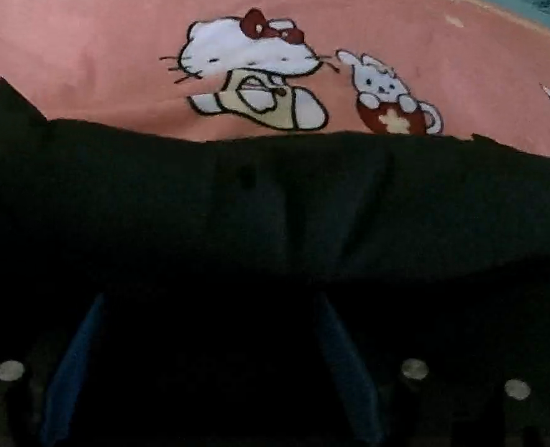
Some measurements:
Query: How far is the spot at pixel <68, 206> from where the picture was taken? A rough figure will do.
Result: 0.11 metres
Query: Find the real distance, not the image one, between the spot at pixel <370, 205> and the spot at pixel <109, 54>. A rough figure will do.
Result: 0.29 metres
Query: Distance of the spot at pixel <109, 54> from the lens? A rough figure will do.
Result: 0.30 metres
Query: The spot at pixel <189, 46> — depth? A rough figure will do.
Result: 0.33 metres
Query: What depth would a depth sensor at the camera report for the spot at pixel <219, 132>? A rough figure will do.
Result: 0.26 metres
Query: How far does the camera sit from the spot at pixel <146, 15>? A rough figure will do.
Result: 0.35 metres
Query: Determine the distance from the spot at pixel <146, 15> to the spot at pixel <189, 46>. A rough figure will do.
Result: 0.08 metres
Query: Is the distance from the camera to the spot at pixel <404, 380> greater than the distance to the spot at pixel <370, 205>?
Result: no
